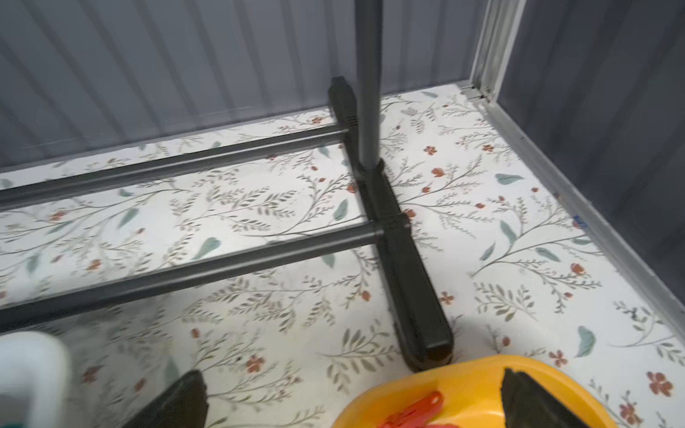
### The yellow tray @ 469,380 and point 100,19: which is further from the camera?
point 100,19

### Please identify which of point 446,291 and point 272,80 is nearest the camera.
point 446,291

